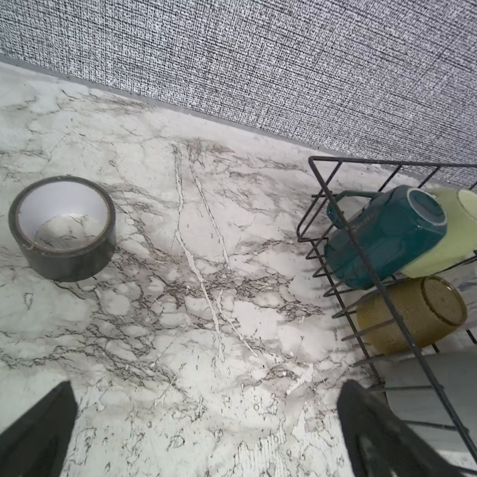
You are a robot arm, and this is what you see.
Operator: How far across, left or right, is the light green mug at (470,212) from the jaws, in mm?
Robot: 314 mm to the right.
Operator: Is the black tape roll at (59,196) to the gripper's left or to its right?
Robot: Left.
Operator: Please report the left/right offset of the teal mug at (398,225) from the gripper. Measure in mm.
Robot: 205 mm to the right.
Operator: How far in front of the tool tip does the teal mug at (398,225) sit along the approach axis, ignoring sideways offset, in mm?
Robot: 193 mm.
